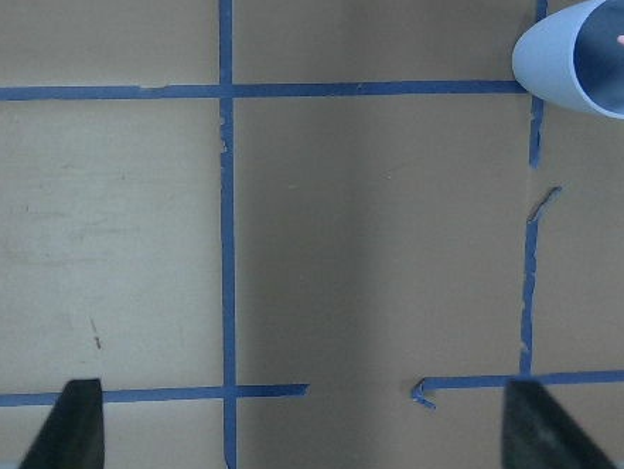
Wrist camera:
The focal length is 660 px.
**If we only count the gripper's forward direction, how far is the cup at (621, 85) from the fingertips?**
~0.308 m

**Sideways adjustment for the cup at (621, 85)?**
0.246 m right

**Report the cup at (621, 85)'s offset above or below the gripper's aim line in the tool frame.**
0.075 m up

